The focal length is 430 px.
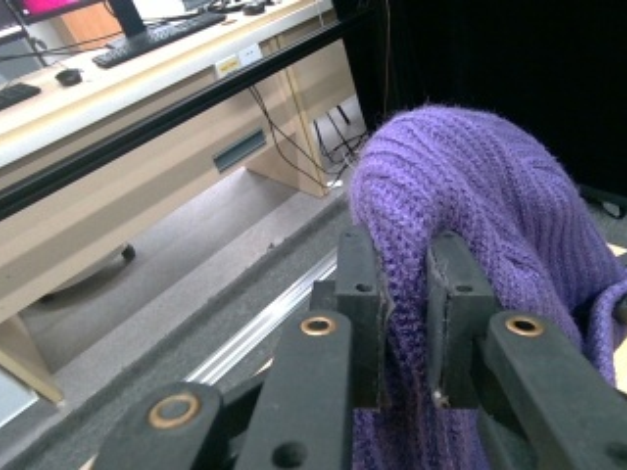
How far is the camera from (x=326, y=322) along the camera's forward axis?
7.2 cm

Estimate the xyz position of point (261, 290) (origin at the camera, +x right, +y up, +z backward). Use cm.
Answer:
(-17.3, -19.1, -147.2)

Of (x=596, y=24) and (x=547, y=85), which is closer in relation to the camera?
(x=596, y=24)

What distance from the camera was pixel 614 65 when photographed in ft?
3.465

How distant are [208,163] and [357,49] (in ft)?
2.292

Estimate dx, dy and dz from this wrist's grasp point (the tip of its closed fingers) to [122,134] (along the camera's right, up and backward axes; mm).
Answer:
(-408, 214, -794)

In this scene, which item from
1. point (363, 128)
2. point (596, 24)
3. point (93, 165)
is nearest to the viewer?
point (93, 165)

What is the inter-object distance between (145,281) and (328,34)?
3.667 ft

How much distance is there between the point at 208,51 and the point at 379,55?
0.621m

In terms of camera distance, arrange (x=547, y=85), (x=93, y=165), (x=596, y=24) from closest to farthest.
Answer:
(x=93, y=165) → (x=596, y=24) → (x=547, y=85)

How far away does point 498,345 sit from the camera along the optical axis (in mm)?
65

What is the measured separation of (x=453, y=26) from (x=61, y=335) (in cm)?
171.2

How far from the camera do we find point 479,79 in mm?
1405

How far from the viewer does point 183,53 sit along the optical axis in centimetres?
125.4

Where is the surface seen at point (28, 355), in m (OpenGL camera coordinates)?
(-0.896, -0.382, -1.425)

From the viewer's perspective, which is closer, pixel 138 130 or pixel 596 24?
pixel 138 130

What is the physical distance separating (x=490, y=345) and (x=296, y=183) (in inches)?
70.79

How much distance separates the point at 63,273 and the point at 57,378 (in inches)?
15.88

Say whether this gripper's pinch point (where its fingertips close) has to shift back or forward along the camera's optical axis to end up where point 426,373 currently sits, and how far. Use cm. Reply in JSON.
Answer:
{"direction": "back", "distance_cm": 2.2}

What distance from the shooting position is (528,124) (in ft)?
4.489

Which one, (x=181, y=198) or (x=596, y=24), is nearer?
(x=596, y=24)

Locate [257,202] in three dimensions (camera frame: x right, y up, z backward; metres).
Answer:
(-0.238, 0.140, -1.886)

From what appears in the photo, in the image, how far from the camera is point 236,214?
1867 millimetres

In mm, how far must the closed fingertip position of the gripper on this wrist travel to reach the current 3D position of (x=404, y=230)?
20

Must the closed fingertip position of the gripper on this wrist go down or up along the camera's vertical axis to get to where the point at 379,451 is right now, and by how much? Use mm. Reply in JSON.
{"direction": "down", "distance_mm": 42}

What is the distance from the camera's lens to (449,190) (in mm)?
108

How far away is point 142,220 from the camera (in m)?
1.352
